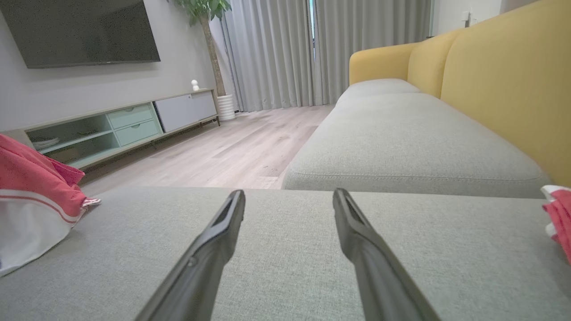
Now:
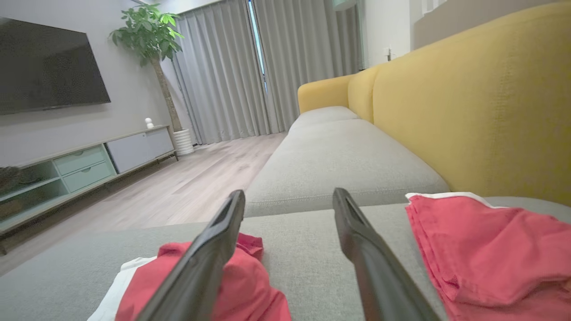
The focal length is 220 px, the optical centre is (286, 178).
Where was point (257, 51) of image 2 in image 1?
[309, 12]
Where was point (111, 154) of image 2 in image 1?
[159, 112]
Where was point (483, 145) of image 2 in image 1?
out of view
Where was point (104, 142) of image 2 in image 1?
[153, 101]
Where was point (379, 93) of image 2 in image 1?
[455, 63]
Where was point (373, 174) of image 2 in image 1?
[454, 156]
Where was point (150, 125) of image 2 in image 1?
[195, 88]
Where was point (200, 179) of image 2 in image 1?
[240, 146]
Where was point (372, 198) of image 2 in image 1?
[451, 186]
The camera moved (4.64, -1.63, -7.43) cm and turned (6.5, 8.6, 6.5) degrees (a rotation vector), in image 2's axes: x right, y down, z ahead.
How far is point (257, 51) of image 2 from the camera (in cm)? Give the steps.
Same point in image 1: (309, 12)
Lens distortion: small
With the camera's turn undone = (309, 12) rotated by (-6.5, -8.6, -6.5) degrees = (259, 48)
Disparity in y = 48 - 51 = -3 px, too small to triangulate
Depth ≈ 333.1 cm
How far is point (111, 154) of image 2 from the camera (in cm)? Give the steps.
Same point in image 1: (159, 112)
Lens distortion: small
With the camera's turn undone = (159, 112) rotated by (-6.5, -8.6, -6.5) degrees = (108, 151)
Disparity in x = 108 - 111 = -3 px, too small to triangulate
Depth ≈ 204.0 cm
